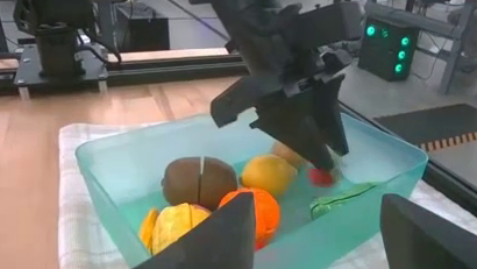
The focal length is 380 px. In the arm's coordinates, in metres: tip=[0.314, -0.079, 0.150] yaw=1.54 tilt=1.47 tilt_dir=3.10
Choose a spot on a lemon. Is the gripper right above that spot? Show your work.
Lemon: pixel (268, 174)
Spot straight below the gripper: below the picture
Offset right in the picture ≈ -0.011 m
Offset up in the picture ≈ 0.217 m
Picture right, in the arm's axes = (cos(yaw), sin(yaw)) = (cos(1.54), sin(1.54)) = (0.031, 1.000)
Picture up, in the arm's axes = (-sin(yaw), cos(yaw)) = (-1.000, 0.031)
Move = offset right × picture right + offset up × picture up = -0.011 × (0.031, 1.000) + 0.217 × (-1.000, 0.031) = (-0.217, -0.004) m
Goal = tip + move = (0.314, -0.079) + (-0.217, -0.004) = (0.097, -0.083) m
Length of the move = √((-0.217)² + (-0.004)²) = 0.217 m
Lined up (within 0.02 m)? 0.217 ≥ 0.02, so no
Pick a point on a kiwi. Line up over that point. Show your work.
Kiwi: pixel (199, 182)
Spot straight below the gripper: below the picture
Offset right in the picture ≈ -0.069 m
Offset up in the picture ≈ 0.187 m
Picture right, in the arm's axes = (cos(yaw), sin(yaw)) = (cos(1.54), sin(1.54)) = (0.031, 1.000)
Picture up, in the arm's axes = (-sin(yaw), cos(yaw)) = (-1.000, 0.031)
Move = offset right × picture right + offset up × picture up = -0.069 × (0.031, 1.000) + 0.187 × (-1.000, 0.031) = (-0.189, -0.063) m
Goal = tip + move = (0.314, -0.079) + (-0.189, -0.063) = (0.125, -0.142) m
Length of the move = √((-0.189)² + (-0.063)²) = 0.199 m
Lined up before moving (within 0.02 m)? 0.199 ≥ 0.02, so no
